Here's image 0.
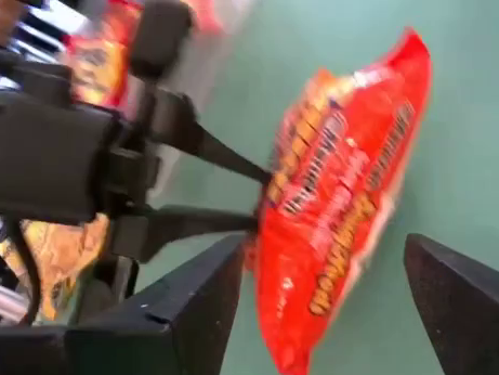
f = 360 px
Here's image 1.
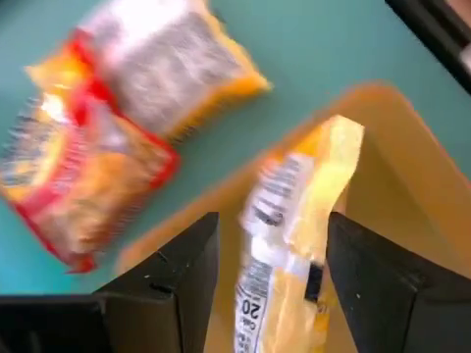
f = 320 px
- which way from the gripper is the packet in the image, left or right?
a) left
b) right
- a
